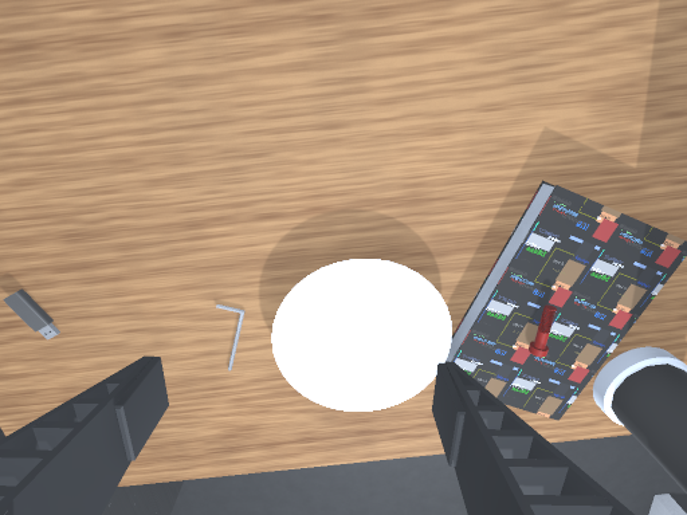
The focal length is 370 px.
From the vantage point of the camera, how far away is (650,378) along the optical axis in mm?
347

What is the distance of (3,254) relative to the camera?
31.5cm

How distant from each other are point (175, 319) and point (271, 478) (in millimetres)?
1559

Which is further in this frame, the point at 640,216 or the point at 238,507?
the point at 238,507

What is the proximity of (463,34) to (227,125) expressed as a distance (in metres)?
0.188

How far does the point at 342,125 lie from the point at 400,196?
0.244 ft

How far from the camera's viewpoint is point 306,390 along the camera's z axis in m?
0.357

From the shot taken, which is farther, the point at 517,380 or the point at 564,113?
the point at 517,380

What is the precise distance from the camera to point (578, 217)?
0.298 meters

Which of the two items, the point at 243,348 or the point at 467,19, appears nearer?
the point at 467,19

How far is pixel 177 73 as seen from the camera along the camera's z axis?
0.881 feet

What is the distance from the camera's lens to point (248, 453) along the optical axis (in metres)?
0.410

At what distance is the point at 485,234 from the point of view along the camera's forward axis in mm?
323

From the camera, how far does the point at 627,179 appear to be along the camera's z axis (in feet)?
1.015

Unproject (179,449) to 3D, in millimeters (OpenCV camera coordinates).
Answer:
(-182, 213, 404)

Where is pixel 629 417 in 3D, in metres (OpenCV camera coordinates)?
(0.274, 0.153, 0.350)

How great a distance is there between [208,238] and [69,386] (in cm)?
22.4
